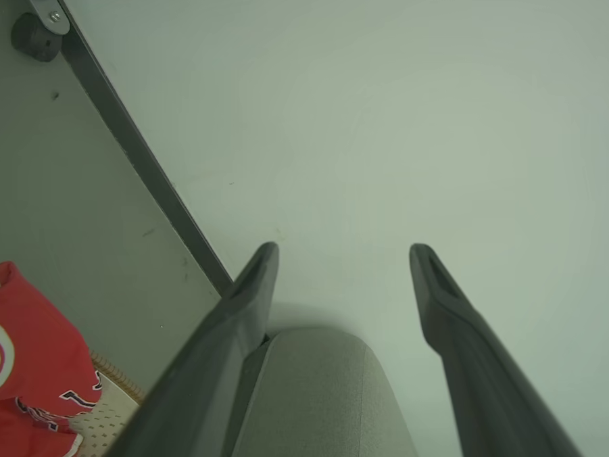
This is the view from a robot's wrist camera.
Query: camera to the spot at pixel (230,224) distance pls
a) 121 cm
b) 65 cm
Result: b)
Query: Tell which is farther away: the spot at pixel (240,127) or the spot at pixel (495,110).
a) the spot at pixel (240,127)
b) the spot at pixel (495,110)
Result: a)
Query: Give the 3D distance separating the spot at pixel (27,438) and the spot at pixel (495,110).
a) 68 cm
b) 95 cm
c) 34 cm
d) 48 cm
Result: a)
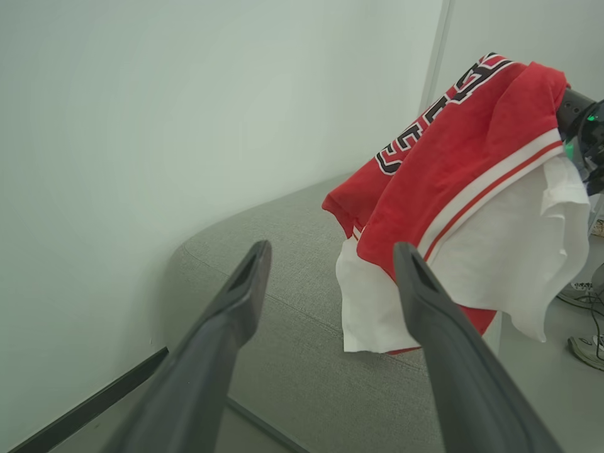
Query: camera to the spot at pixel (93,152) distance pls
a) 42 cm
b) 27 cm
c) 17 cm
Result: a)
Query: Tell which is farther away: the spot at pixel (213,207) or the spot at pixel (323,388).
a) the spot at pixel (213,207)
b) the spot at pixel (323,388)
Result: a)
Query: Give the 3D distance separating the spot at pixel (323,388) and the spot at pixel (528,351).
a) 75 cm
b) 267 cm
c) 40 cm
d) 141 cm
Result: a)
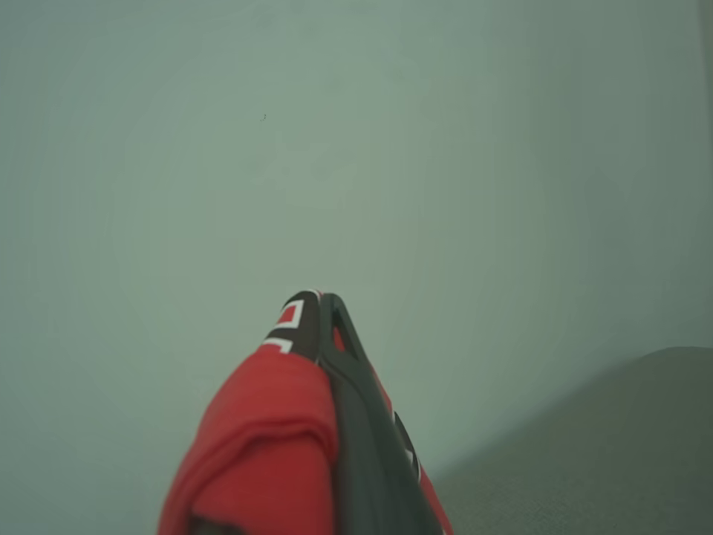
Query: camera to the spot at pixel (71,324) distance pls
a) 32 cm
b) 15 cm
Result: a)
Query: Tell which is farther away: the spot at pixel (17,321) or the spot at pixel (598,177).
a) the spot at pixel (598,177)
b) the spot at pixel (17,321)
Result: a)
Query: Give the 3D distance separating the spot at pixel (598,177) and the spot at pixel (159,96).
a) 94 cm
b) 136 cm
c) 198 cm
d) 65 cm
Result: d)
